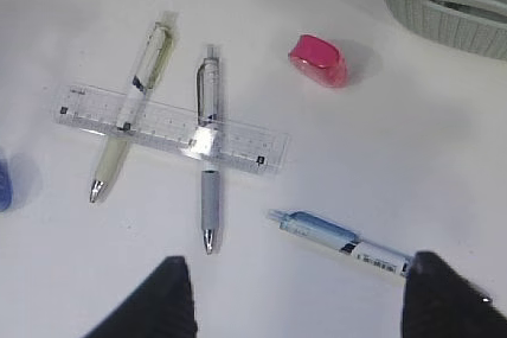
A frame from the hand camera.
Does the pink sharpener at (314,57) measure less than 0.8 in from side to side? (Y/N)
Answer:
N
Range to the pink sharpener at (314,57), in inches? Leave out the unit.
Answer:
15
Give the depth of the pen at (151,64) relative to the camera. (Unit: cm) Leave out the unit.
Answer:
42
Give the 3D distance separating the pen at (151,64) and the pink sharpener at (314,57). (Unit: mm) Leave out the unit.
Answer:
127
